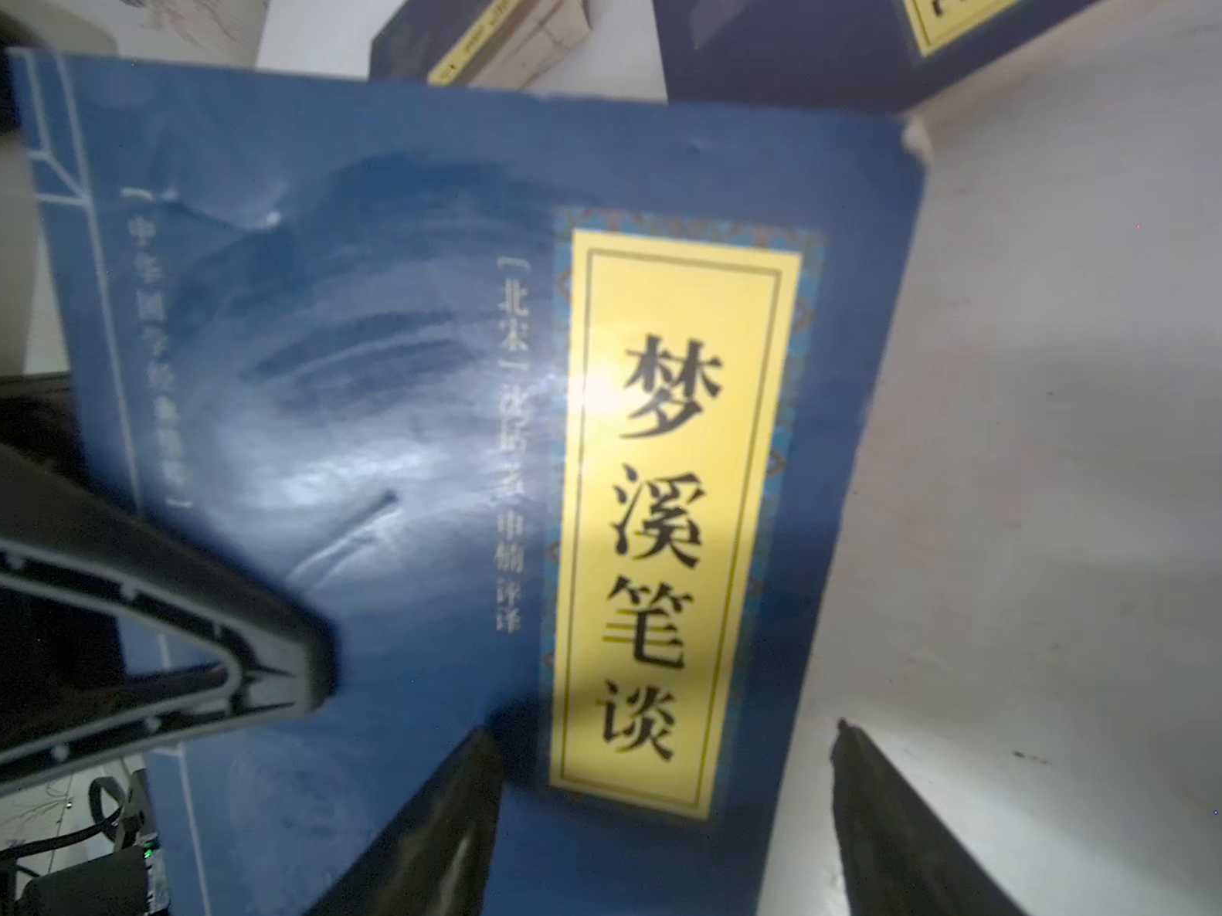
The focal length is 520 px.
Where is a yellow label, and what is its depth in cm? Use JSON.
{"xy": [683, 310], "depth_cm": 7.1}
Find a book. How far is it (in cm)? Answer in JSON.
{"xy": [477, 345], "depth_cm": 7.7}
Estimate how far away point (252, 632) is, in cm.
9.3
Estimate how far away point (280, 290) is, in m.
0.080
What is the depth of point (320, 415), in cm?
8.5
